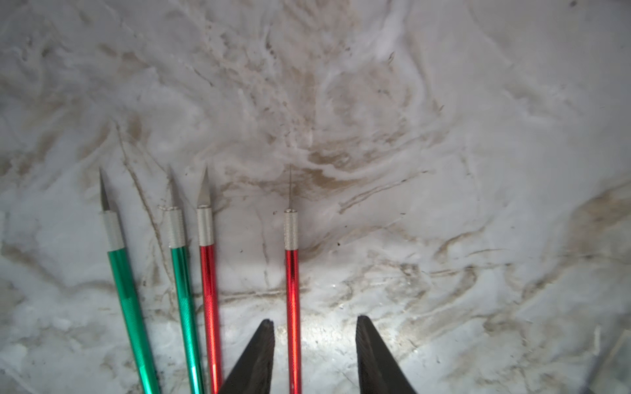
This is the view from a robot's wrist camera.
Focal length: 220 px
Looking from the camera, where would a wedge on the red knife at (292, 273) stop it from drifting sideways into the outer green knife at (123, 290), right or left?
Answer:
Left.
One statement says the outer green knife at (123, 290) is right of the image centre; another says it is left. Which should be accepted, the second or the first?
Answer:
The second.
